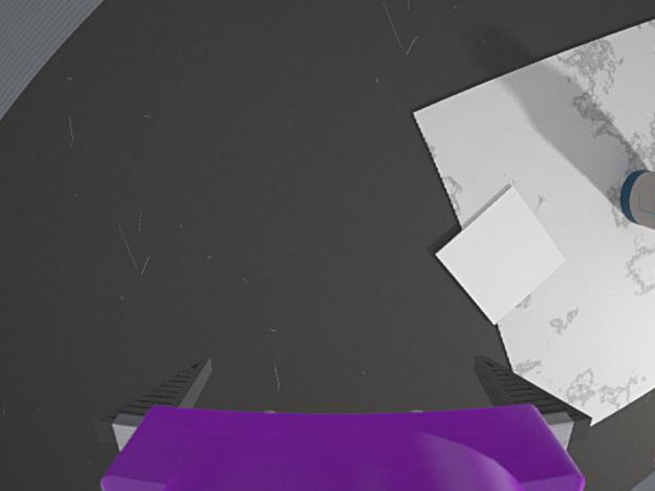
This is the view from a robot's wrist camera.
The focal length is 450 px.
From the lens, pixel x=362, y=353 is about 367 mm away.
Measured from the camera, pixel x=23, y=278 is 359 mm away.
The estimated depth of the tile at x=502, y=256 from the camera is 342 mm.
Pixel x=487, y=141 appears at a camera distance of 325 mm.
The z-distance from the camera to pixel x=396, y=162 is 332 mm.
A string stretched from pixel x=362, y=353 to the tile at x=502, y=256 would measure 140 mm.
